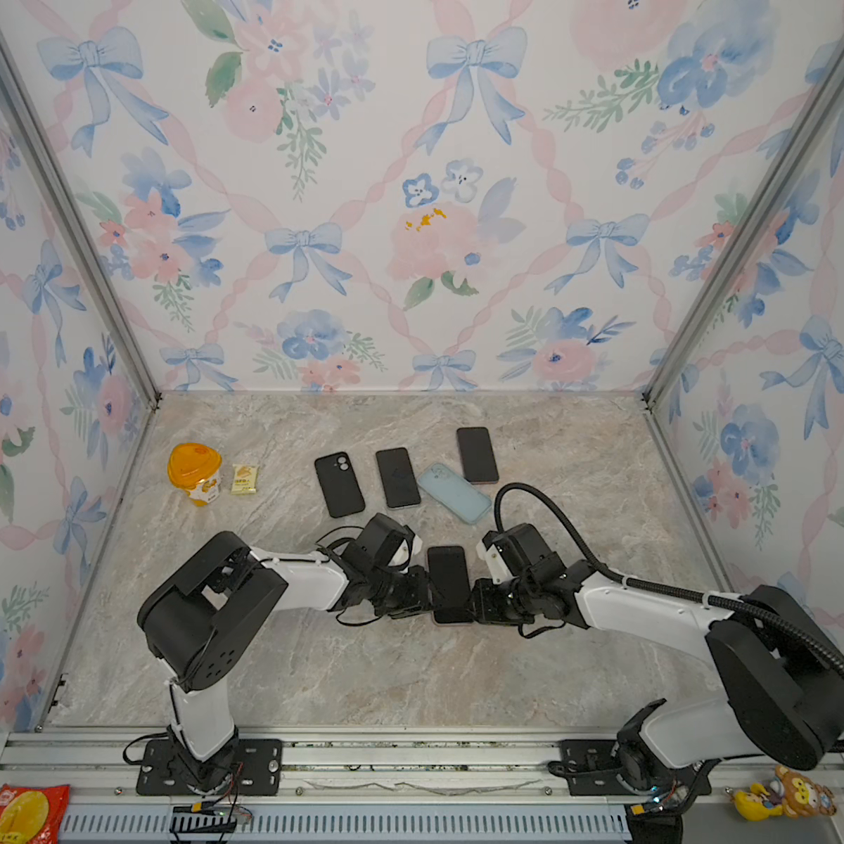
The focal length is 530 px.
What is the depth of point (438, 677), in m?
0.843
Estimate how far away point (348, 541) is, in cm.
77.4
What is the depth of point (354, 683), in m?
0.837
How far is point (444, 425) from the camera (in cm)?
118.4
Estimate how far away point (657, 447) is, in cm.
116.2
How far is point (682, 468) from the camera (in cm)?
117.0
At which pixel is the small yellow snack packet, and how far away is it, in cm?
(245, 476), 106.9 cm
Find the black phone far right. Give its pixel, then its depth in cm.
(479, 465), 109.7 cm
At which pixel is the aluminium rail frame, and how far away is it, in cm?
(505, 785), 74.6 cm
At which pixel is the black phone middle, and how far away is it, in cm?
(399, 483), 109.1 cm
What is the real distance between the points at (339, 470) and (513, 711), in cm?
54.1
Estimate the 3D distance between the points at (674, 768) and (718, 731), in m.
0.127
